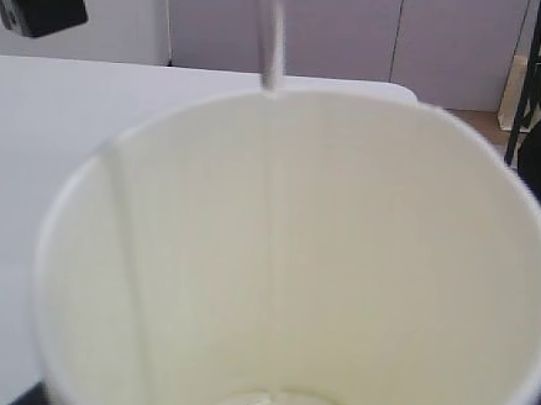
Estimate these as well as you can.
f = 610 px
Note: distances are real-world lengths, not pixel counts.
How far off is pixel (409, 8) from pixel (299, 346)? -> 155.7 centimeters
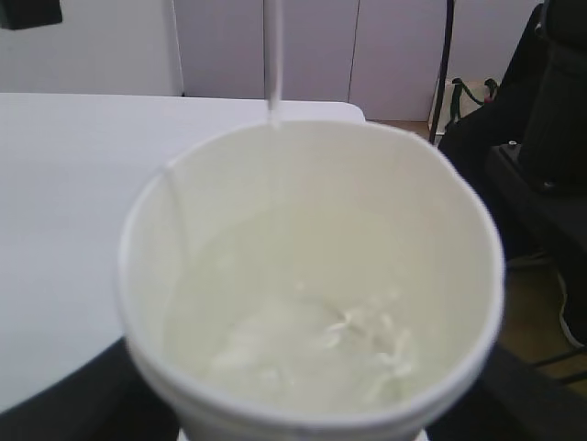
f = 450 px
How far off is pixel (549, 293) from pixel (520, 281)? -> 7.3 centimeters
